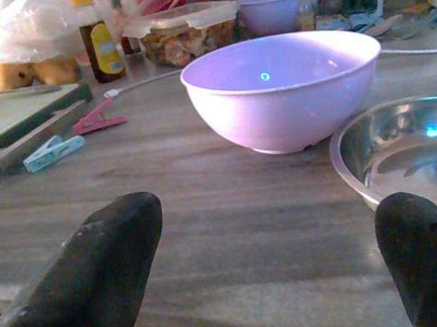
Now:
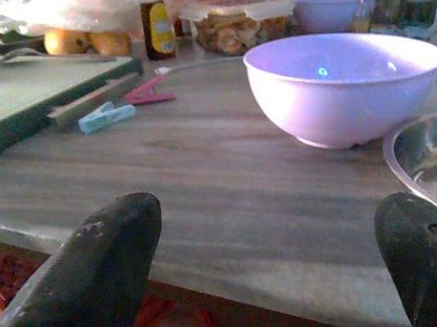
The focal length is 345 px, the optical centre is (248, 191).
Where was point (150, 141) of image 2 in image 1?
[100, 172]
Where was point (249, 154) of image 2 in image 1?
[202, 171]
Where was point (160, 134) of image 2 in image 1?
[110, 163]
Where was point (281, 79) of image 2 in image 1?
[217, 93]
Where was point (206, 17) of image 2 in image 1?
[149, 32]
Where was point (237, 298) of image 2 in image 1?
out of view
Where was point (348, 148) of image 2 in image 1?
[301, 150]
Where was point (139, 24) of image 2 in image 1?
[83, 48]
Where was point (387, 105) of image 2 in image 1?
[328, 105]
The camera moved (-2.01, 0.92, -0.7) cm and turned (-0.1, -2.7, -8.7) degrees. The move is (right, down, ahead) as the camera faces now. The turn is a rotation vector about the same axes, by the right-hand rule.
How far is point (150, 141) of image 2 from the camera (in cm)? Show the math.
Same point in image 1: (100, 172)
Lens distortion: small
Corrected for the turn = (100, 172) rotated by (0.1, 2.7, 8.7) degrees = (123, 151)
Parallax in x = 123 - 150 = -27 px
Pixels from centre = 123 - 248 = -125 px
Depth = (focal length · move right - pixels from centre · move ahead) / parallax = (345 · (-2.01) - (-125) · (-0.7)) / (-27) = (-693.45 - 87.5) / (-27) = -780.95 / (-27) = 28.9 cm
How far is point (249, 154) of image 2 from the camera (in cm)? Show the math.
Same point in image 1: (202, 171)
Lens distortion: small
Corrected for the turn = (202, 171) rotated by (0.1, 2.7, 8.7) degrees = (222, 165)
Parallax in x = 222 - 249 = -27 px
Pixels from centre = 222 - 248 = -26 px
Depth = (focal length · move right - pixels from centre · move ahead) / parallax = (345 · (-2.01) - (-26) · (-0.7)) / (-27) = (-693.45 - 18.2) / (-27) = -711.65 / (-27) = 26.4 cm
